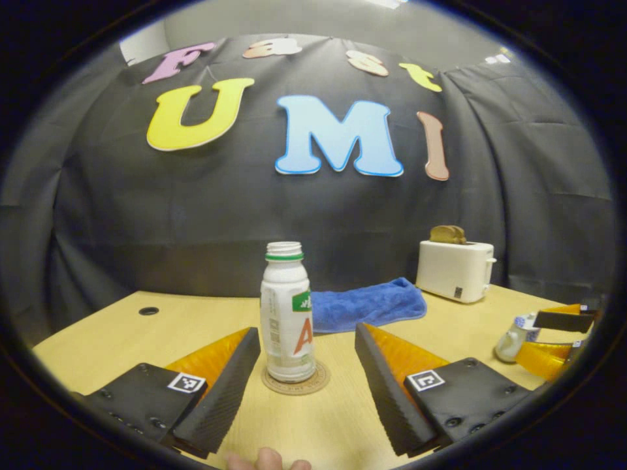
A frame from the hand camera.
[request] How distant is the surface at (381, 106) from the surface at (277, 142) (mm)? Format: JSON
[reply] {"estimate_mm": 385}
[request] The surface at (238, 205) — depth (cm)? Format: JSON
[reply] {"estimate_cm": 50.3}
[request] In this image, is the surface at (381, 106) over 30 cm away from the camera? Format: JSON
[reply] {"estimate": true}
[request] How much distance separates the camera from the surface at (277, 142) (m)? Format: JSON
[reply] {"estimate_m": 0.504}
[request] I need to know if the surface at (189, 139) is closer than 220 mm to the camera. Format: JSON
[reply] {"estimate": false}
